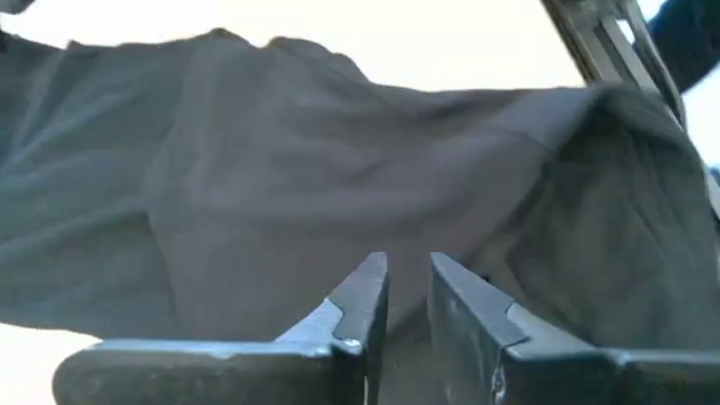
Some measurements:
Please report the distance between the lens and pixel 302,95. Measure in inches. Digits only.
9.9

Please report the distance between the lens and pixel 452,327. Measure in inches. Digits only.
3.0

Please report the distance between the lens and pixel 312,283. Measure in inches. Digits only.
8.4

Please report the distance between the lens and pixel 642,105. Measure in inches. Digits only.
7.0

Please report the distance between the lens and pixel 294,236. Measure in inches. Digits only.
8.8

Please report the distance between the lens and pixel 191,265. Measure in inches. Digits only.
9.4

